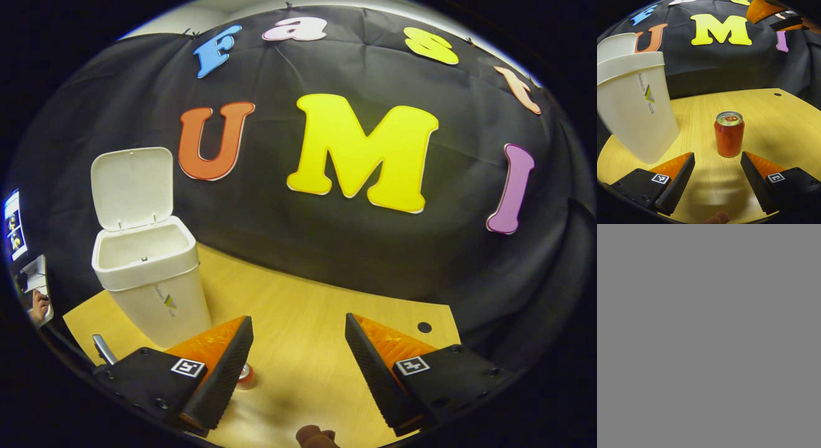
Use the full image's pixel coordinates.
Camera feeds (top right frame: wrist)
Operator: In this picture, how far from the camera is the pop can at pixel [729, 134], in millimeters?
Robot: Roughly 176 mm.
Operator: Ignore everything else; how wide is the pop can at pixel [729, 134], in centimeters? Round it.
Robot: 5 cm wide.
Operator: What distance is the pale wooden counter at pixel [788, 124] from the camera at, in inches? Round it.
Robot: About 13 in.
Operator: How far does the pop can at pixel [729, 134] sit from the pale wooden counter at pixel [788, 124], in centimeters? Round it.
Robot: About 29 cm apart.
